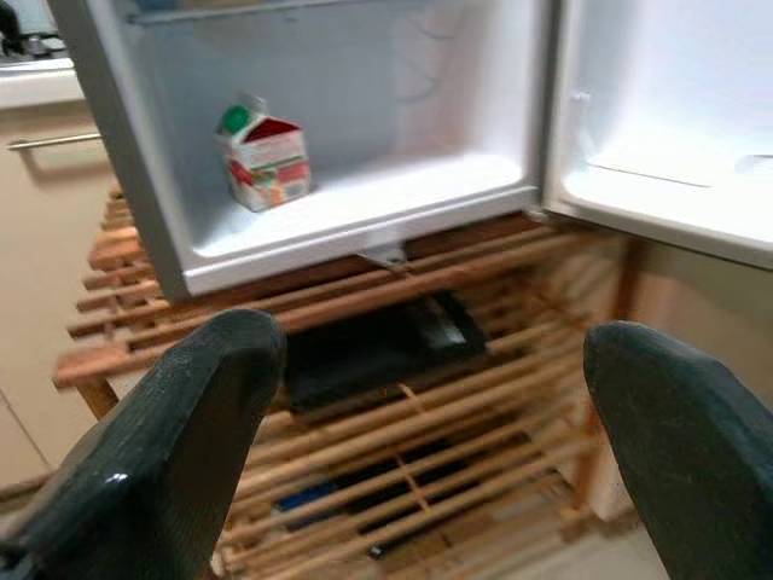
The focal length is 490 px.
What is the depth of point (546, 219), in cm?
53.0
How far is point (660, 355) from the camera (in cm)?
7.7
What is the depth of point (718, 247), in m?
0.336
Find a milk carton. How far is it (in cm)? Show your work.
Pixel: (266, 156)
Edges: (251, 98), (278, 205)
Span in the image = √((278 − 251)² + (205 − 98)²) = 110 px
True span ≈ 10.5 cm
Distance = focal length × true span ÷ span in the image = 490 × 10.5 ÷ 110 = 46.8 cm
